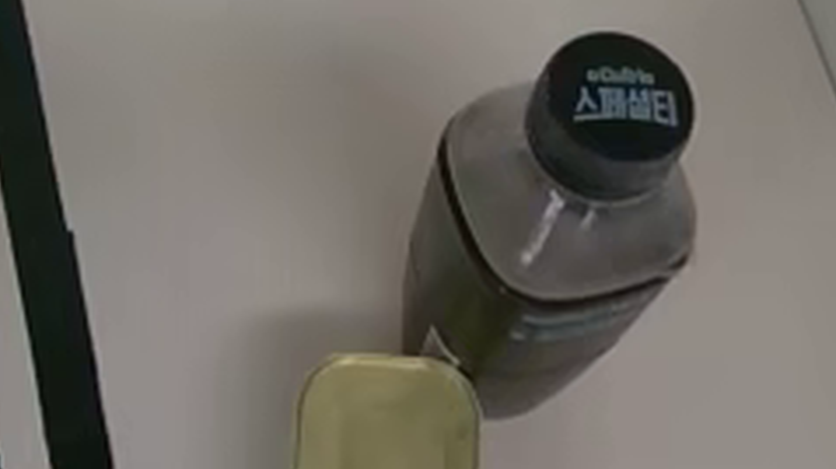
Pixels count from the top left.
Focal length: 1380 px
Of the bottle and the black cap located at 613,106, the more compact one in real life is the black cap.
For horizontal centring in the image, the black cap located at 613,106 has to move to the left.
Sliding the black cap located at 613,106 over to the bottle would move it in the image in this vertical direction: down.
